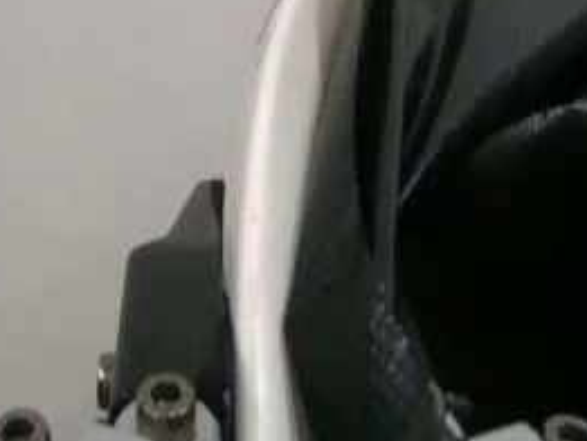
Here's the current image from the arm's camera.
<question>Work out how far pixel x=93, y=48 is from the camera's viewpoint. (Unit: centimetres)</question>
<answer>39.2</answer>
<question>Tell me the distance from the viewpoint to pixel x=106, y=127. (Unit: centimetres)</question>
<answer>40.6</answer>
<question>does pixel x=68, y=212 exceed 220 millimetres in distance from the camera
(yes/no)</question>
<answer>yes</answer>
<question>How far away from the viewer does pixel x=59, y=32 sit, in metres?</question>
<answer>0.384</answer>
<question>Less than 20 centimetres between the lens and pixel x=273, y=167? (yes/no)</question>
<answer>yes</answer>
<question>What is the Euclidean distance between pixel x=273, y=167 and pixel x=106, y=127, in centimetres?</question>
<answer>31.8</answer>
